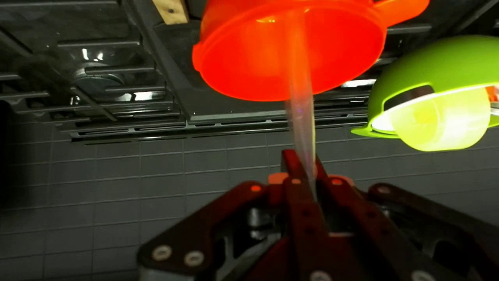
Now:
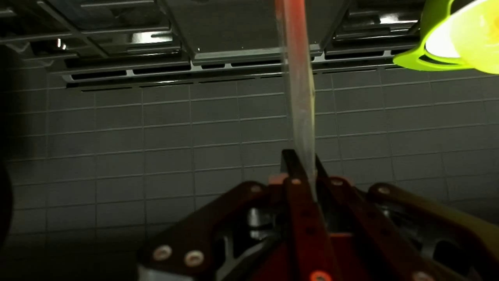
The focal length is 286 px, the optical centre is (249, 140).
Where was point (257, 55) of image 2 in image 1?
[243, 117]
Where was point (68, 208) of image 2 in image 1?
[65, 254]
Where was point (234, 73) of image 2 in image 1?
[223, 130]
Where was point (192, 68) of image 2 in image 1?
[187, 126]
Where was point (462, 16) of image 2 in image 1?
[393, 112]
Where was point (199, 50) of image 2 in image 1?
[195, 113]
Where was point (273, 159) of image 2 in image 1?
hidden
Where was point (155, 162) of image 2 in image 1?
[150, 209]
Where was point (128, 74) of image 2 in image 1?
[129, 131]
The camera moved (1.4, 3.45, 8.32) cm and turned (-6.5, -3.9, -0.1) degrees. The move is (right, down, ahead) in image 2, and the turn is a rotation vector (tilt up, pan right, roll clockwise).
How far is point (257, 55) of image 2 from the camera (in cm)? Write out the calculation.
In image 1: (243, 117)
Lens distortion: small
With the camera's turn undone = (243, 117) rotated by (6.5, 3.9, 0.1) degrees = (263, 84)
Disparity in y = 84 − 55 = 29 px
Pixels from centre = 84 − 140 = -56 px
Depth = (focal length × move down − pixels from centre × move ahead) ÷ disparity = (286 × 3.45 − (-56) × 8.32) ÷ 29 = (986.7 − (-465.92)) ÷ 29 = 1452.62 ÷ 29 = 50.1 cm
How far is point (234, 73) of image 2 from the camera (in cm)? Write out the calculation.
In image 1: (223, 130)
Lens distortion: small
With the camera's turn undone = (223, 130) rotated by (6.5, 3.9, 0.1) degrees = (242, 97)
Disparity in y = 97 − 73 = 24 px
Pixels from centre = 97 − 140 = -43 px
Depth = (focal length × move down − pixels from centre × move ahead) ÷ disparity = (286 × 3.45 − (-43) × 8.32) ÷ 24 = (986.7 − (-357.76)) ÷ 24 = 1344.46 ÷ 24 = 56.0 cm
